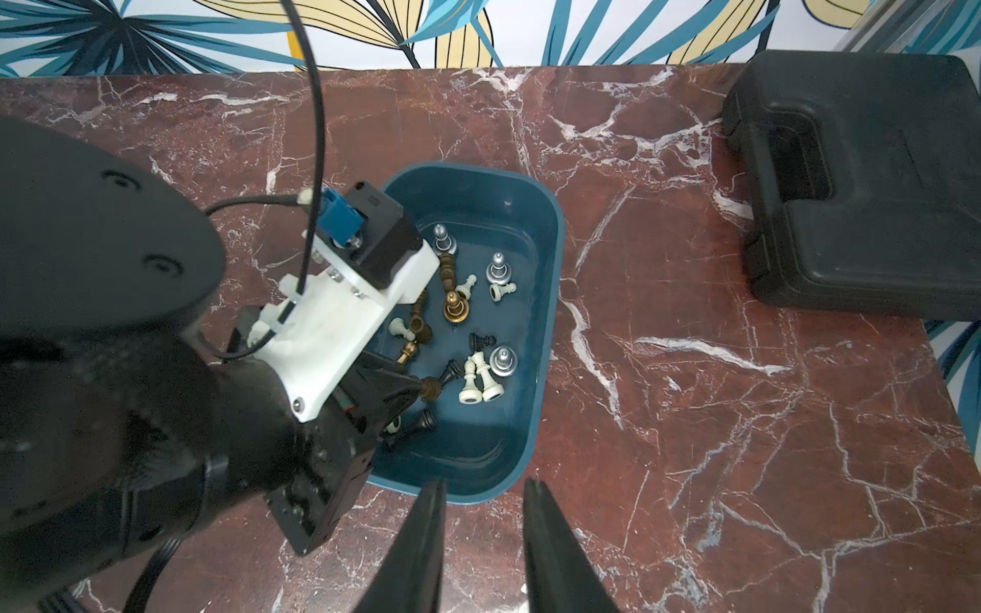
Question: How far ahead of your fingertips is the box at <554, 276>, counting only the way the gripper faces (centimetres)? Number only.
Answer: 18.7

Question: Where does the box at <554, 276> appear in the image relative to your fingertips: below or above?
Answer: above

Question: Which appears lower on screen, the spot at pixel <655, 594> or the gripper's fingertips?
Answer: the spot at pixel <655, 594>

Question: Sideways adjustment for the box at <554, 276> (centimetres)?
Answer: 5.5 to the right

